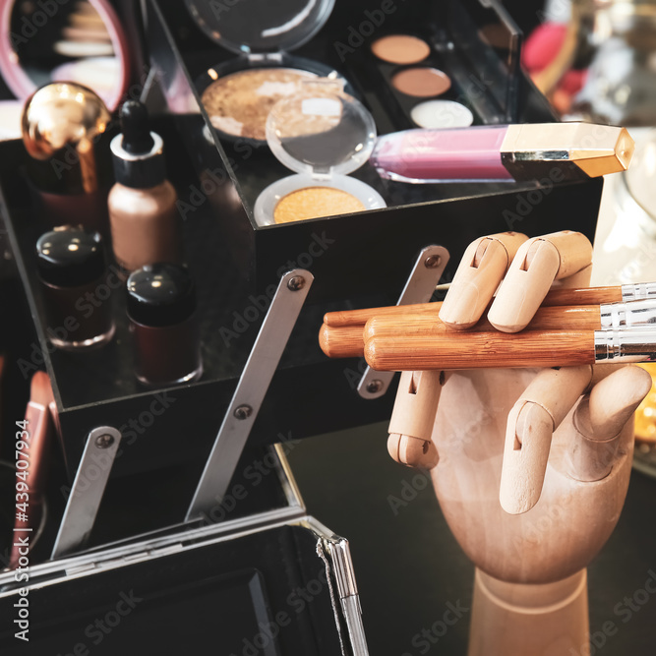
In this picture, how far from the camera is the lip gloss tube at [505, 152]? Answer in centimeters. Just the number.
51.3
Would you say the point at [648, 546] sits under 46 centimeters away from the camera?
no
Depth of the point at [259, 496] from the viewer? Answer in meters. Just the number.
0.580
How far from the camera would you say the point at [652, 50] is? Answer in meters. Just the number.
0.865
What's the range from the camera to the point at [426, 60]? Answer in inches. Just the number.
24.4
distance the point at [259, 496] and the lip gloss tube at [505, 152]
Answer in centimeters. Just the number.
16.6
